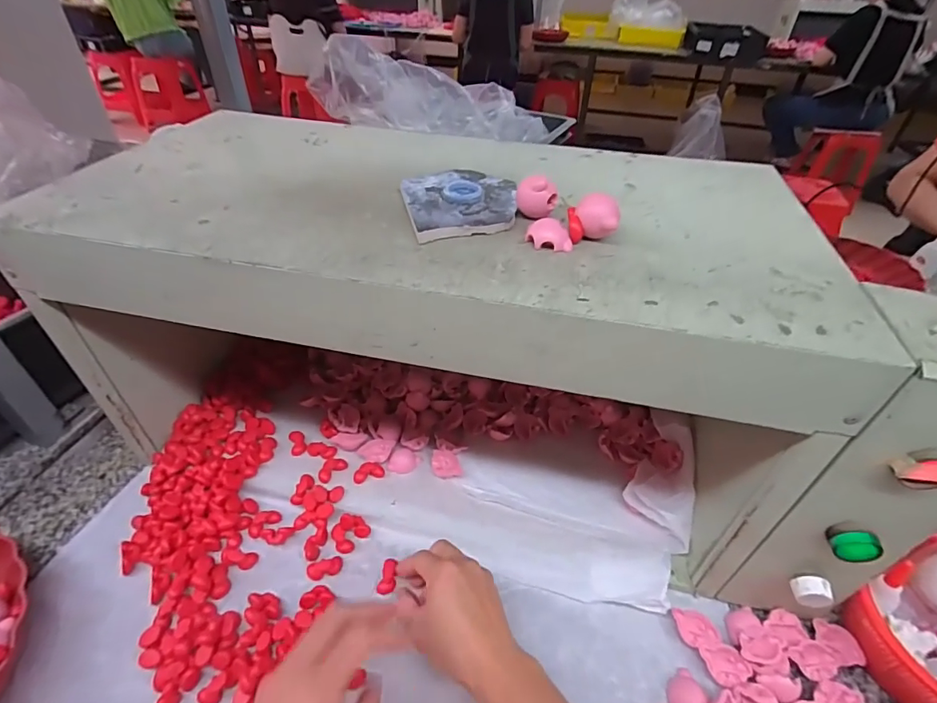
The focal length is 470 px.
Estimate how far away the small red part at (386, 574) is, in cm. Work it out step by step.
Opposite edges: (394, 559), (383, 595)
Physical size ~ 3.5 cm
Size in pixels = sqrt((394 - 383)**2 + (595 - 559)**2) = 38 px
Distance from the camera = focal length * physical size / size in pixels = 470 * 3.5 / 38 = 43.3 cm
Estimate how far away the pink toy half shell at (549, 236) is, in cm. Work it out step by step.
Opposite edges: (525, 239), (571, 240)
Physical size ~ 3.1 cm
Size in pixels = sqrt((571 - 525)**2 + (240 - 239)**2) = 46 px
Distance from the camera = focal length * physical size / size in pixels = 470 * 3.1 / 46 = 31.7 cm
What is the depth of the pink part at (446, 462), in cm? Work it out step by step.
Opposite edges: (431, 465), (460, 465)
Physical size ~ 3.1 cm
Size in pixels = 460 - 431 = 29 px
Distance from the camera = focal length * physical size / size in pixels = 470 * 3.1 / 29 = 50.2 cm
